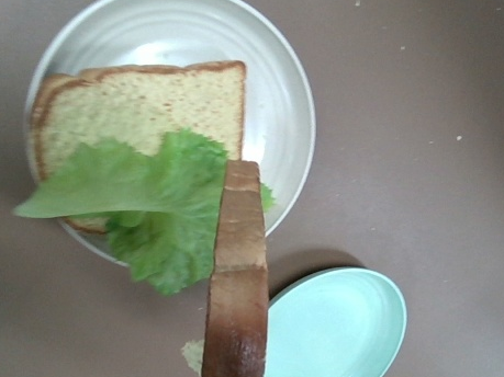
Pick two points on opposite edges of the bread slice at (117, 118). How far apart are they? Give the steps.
Physical size ≈ 13.9 cm
Opposite edges: (31, 128), (244, 105)
Size in the image = √((244 - 31)² + (128 - 105)²) = 214 px
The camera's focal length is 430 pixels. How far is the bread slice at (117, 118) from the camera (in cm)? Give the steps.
Distance from the camera = focal length · physical size / size in the image = 430 · 13.9 / 214 = 27.9 cm
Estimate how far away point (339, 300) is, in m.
0.45
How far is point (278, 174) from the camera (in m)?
0.35
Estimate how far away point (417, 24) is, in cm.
35.8
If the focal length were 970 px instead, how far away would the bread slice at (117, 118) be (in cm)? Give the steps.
Distance from the camera = focal length · physical size / size in the image = 970 · 13.9 / 214 = 63.0 cm
